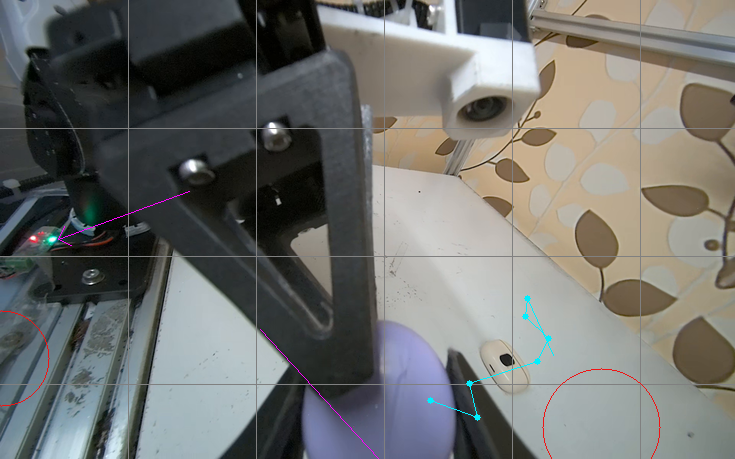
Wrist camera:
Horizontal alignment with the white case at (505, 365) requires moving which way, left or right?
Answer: right
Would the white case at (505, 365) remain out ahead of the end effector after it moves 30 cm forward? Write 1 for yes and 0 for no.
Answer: 0
